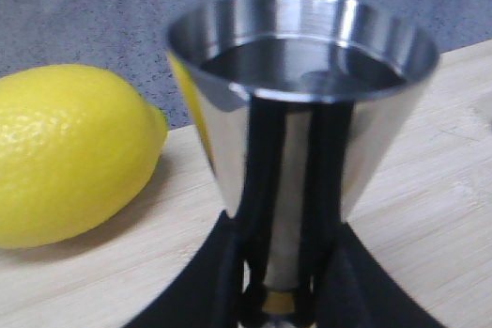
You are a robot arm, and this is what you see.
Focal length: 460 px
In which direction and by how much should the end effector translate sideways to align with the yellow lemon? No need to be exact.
left: 7 cm
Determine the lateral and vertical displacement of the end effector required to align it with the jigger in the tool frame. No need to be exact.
right: 0 cm, up: 5 cm
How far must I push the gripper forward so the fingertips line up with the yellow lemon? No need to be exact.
4 cm
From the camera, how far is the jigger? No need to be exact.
6 cm
